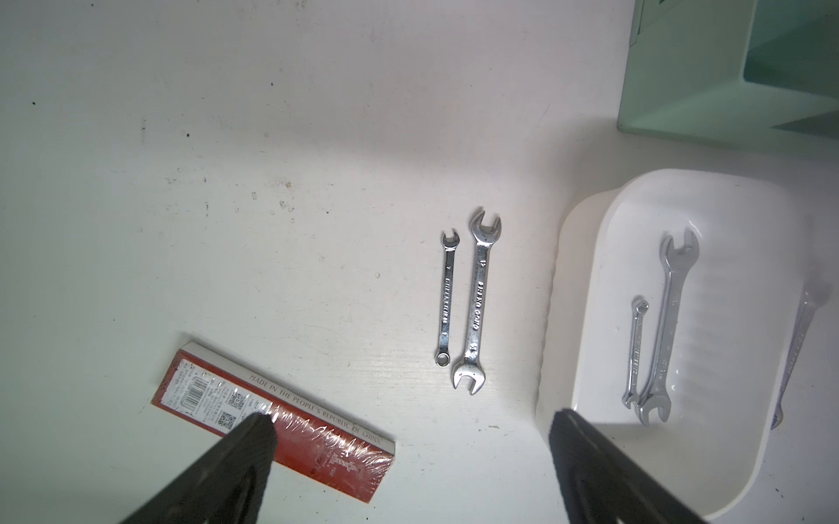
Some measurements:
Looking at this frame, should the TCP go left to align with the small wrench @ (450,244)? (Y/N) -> N
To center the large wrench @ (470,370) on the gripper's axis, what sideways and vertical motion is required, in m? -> The in-plane displacement from the gripper axis to the large wrench @ (470,370) amounts to 0.049 m to the right and 0.114 m down.
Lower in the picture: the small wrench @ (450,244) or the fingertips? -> In the picture, the fingertips appear lower than the small wrench @ (450,244).
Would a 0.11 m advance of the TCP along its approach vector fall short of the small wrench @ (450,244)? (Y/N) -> Y
